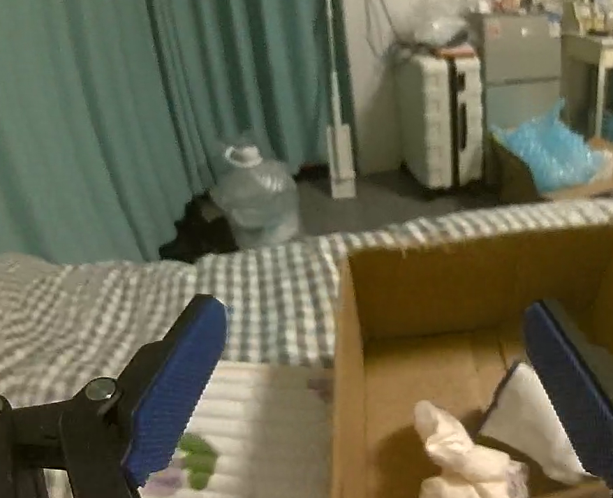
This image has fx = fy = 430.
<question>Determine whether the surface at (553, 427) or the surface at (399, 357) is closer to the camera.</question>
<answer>the surface at (553, 427)</answer>
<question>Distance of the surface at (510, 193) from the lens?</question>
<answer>approximately 1.60 metres</answer>
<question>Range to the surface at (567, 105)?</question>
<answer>approximately 1.81 metres</answer>
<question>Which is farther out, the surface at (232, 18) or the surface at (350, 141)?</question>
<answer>the surface at (350, 141)</answer>
